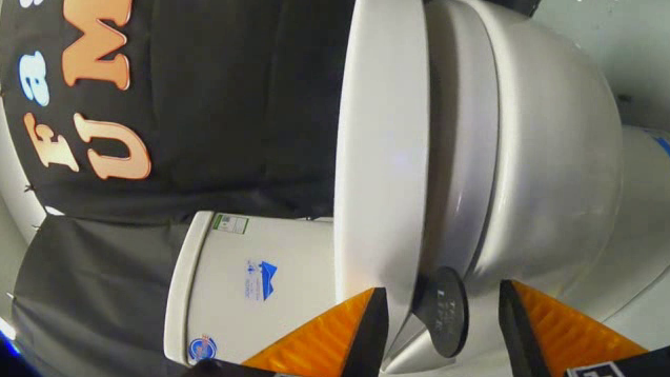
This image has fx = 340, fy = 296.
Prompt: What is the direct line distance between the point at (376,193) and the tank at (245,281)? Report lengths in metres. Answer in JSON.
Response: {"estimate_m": 0.482}

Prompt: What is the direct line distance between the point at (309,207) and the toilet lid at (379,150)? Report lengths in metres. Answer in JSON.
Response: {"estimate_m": 1.323}

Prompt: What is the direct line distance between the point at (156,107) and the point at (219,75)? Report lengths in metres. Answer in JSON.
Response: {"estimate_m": 0.302}

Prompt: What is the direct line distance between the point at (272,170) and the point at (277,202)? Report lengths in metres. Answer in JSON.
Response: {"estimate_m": 0.190}

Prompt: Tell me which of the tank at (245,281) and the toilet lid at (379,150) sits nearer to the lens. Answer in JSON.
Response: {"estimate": "toilet lid"}

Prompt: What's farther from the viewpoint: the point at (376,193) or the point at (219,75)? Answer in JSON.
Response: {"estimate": "point at (219,75)"}

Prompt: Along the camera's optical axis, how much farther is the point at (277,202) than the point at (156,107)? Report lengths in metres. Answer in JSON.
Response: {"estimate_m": 0.375}

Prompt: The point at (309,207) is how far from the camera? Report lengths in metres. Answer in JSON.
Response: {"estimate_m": 1.451}

